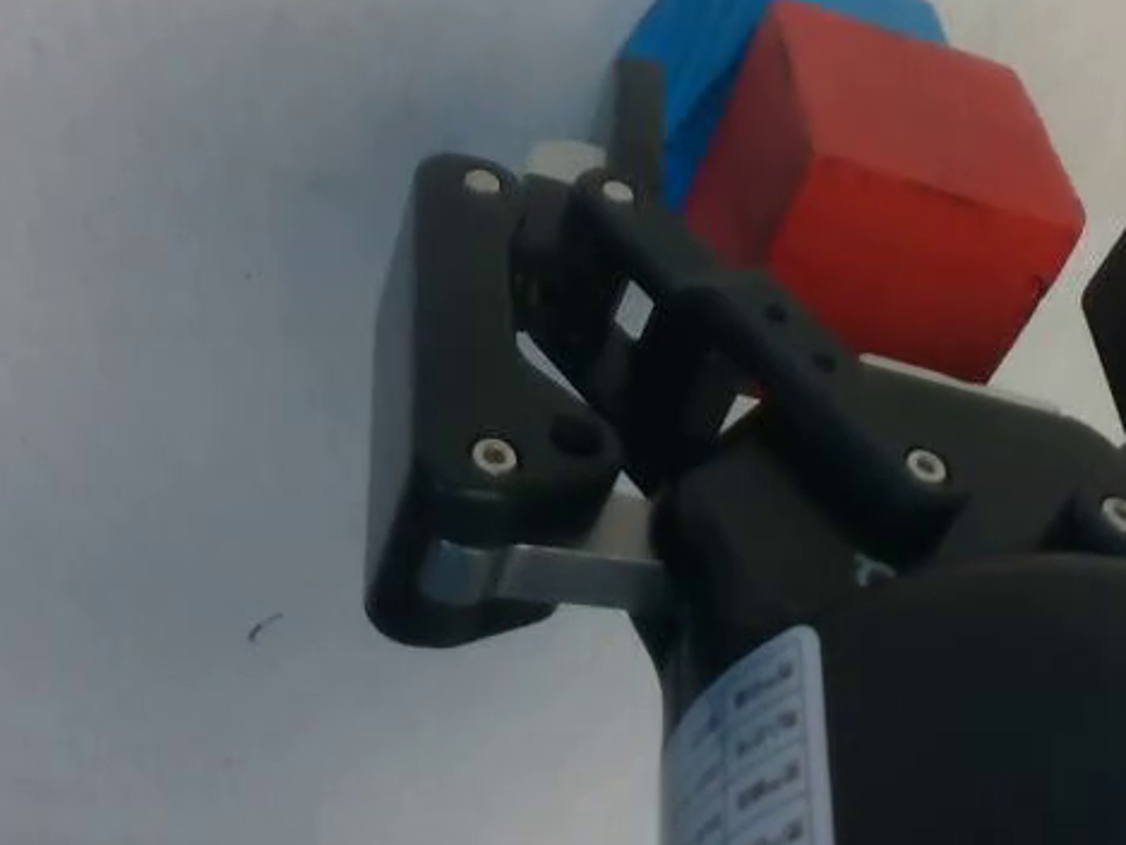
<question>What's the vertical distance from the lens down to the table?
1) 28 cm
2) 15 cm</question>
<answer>1) 28 cm</answer>
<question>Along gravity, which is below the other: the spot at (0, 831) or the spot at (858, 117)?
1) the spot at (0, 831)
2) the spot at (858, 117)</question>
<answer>1) the spot at (0, 831)</answer>
